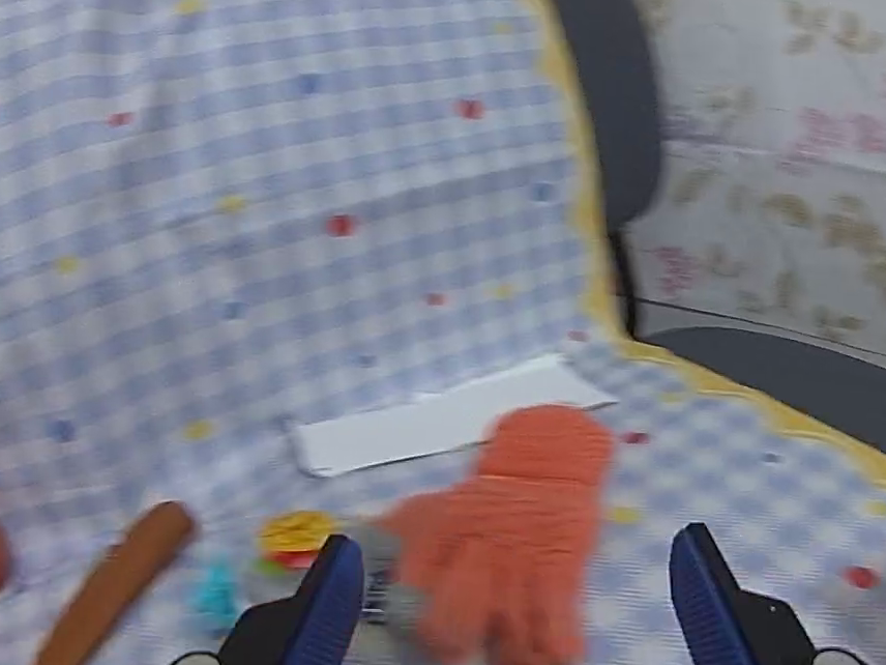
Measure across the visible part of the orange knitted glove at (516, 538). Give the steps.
Actual size: about 8.9 cm
Edges: (384, 519), (592, 549)
Size in pixels = sqrt((592 - 384)^2 + (549 - 519)^2) = 210 px
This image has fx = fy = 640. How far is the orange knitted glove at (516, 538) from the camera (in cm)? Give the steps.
Depth = focal length * actual size / size in pixels = 640 * 8.9 / 210 = 27.1 cm
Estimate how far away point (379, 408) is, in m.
0.445
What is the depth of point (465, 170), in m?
0.432
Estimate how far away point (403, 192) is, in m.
0.410
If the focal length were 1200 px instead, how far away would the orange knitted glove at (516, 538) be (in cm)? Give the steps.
Depth = focal length * actual size / size in pixels = 1200 * 8.9 / 210 = 50.9 cm
